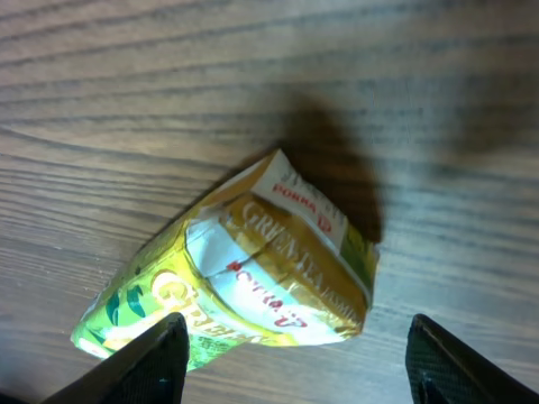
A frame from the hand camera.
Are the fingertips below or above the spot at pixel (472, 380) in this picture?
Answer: Above
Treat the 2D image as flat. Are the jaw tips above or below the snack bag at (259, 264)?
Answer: Below
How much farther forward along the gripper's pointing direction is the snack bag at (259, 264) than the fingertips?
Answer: Around 7 millimetres
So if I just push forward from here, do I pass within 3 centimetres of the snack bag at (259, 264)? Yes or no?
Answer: Yes
